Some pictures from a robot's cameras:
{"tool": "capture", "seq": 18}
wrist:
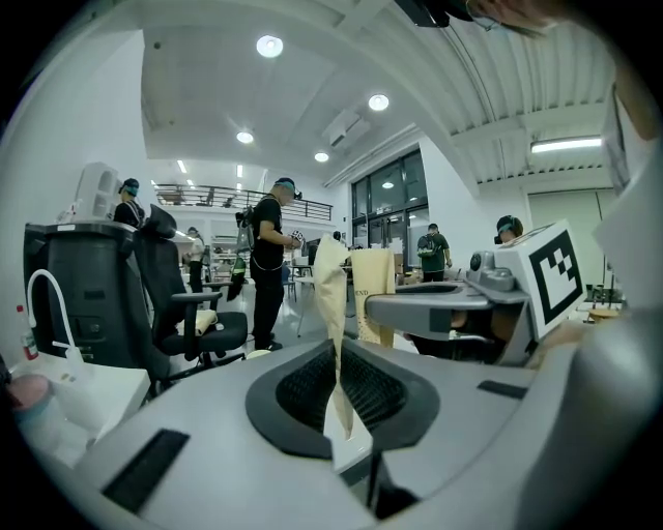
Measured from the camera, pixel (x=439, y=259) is 2.69 metres away.
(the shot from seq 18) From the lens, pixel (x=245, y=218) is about 1.22 metres away.
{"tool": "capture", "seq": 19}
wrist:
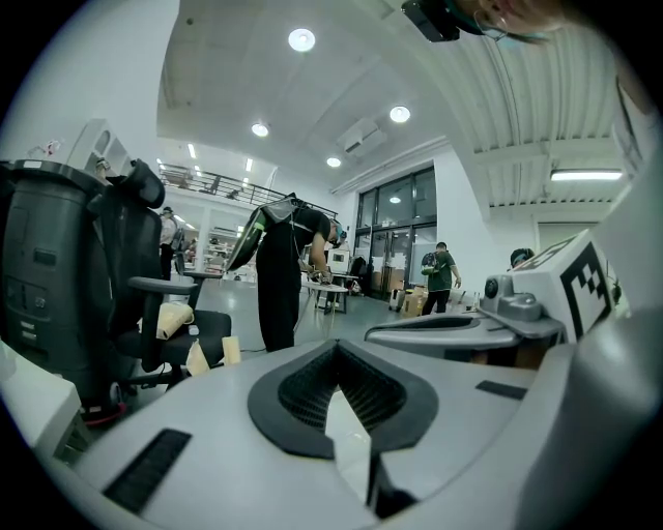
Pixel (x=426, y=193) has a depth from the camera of 4.53 metres.
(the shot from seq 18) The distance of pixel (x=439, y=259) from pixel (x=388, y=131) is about 4.87 metres.
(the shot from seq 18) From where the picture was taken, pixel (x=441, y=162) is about 3.41 metres away.
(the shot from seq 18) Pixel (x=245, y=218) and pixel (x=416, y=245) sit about 4.77 metres from each other.
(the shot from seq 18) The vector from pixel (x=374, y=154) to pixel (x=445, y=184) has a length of 3.02 metres.
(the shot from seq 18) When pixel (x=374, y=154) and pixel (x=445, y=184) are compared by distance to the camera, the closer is pixel (x=445, y=184).
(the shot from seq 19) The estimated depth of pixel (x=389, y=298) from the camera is 4.94 metres.
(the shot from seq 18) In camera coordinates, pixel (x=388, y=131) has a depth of 4.38 metres.
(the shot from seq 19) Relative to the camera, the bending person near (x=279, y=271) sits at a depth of 1.03 metres.
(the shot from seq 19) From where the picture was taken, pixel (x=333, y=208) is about 7.48 metres away.
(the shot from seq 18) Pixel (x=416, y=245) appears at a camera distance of 4.61 metres.
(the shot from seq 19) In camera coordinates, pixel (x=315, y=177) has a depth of 6.91 metres.
